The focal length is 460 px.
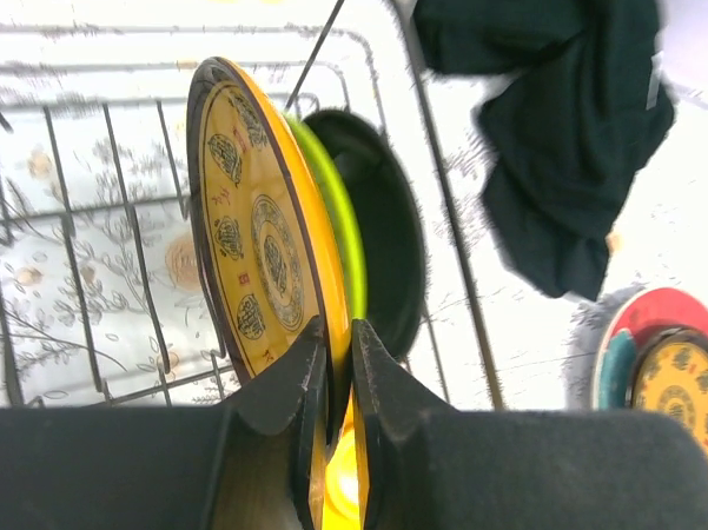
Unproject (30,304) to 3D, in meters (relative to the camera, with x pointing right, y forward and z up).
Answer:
(-0.187, 0.259, -0.023)

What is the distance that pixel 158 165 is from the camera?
297mm

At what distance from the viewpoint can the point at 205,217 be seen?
0.229 metres

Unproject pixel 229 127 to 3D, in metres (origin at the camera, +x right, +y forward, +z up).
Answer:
(-0.050, 0.185, 0.055)

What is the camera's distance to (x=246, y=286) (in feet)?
0.712

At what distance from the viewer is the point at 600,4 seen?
359 mm

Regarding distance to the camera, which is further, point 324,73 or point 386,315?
point 324,73

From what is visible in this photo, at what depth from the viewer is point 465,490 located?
0.101 feet

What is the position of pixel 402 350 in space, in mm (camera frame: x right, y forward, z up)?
(23, 222, -41)

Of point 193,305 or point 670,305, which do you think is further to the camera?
point 670,305

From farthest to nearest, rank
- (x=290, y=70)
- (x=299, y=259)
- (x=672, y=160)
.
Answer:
(x=672, y=160), (x=290, y=70), (x=299, y=259)

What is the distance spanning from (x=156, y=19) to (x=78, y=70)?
2.47 inches

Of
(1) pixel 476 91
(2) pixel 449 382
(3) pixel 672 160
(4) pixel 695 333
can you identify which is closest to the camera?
(2) pixel 449 382

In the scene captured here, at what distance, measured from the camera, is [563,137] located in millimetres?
382

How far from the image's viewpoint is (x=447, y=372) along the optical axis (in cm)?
36.6

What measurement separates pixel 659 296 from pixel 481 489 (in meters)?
0.502

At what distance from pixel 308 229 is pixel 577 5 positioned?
0.362 meters

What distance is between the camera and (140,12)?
304mm

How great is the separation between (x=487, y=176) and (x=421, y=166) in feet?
0.218

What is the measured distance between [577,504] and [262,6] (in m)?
0.381

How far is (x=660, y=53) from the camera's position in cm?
51.2

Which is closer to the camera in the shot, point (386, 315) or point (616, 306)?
point (386, 315)

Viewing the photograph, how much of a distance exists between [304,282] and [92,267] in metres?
0.180
